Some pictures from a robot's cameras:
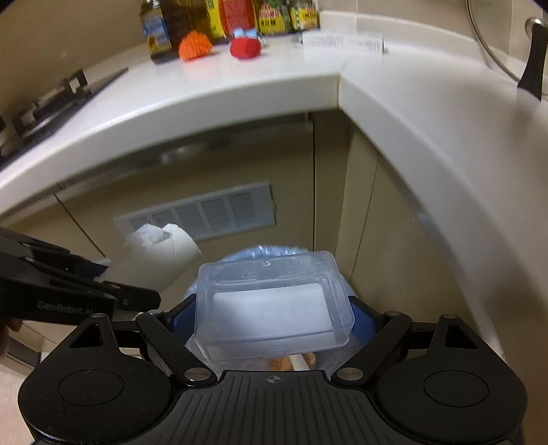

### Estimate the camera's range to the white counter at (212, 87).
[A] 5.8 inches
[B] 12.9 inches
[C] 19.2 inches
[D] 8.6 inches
D

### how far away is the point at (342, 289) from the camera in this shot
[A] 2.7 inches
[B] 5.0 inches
B

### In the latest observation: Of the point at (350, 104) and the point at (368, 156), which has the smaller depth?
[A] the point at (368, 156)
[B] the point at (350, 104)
B

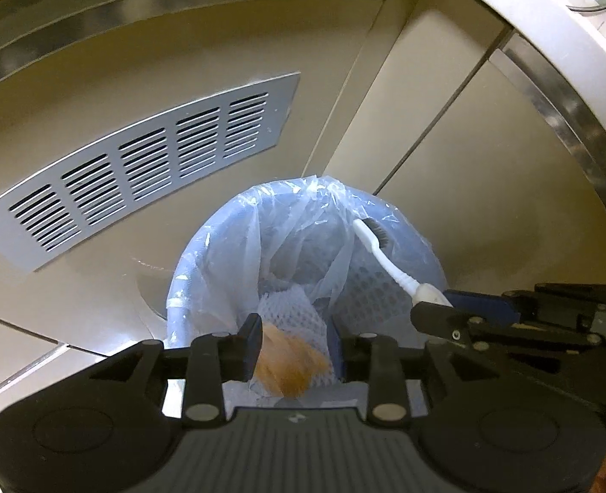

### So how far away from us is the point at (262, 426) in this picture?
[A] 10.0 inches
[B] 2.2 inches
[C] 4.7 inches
B

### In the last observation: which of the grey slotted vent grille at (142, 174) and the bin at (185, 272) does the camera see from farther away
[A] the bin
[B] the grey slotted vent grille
A

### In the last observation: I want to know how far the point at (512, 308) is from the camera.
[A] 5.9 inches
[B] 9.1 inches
A

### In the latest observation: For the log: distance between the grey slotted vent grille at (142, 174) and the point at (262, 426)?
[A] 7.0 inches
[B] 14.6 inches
A

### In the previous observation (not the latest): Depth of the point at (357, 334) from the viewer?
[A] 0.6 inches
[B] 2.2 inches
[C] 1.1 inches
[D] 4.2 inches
D

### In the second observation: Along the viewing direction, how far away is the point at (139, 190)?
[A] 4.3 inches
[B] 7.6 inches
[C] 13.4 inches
B

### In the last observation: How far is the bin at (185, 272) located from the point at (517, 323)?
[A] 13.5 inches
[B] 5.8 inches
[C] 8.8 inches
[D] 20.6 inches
C

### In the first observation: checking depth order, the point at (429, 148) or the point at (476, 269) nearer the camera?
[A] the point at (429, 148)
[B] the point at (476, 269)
B

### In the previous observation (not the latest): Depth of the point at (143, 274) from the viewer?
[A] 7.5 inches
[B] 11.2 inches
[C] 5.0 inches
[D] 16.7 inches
A

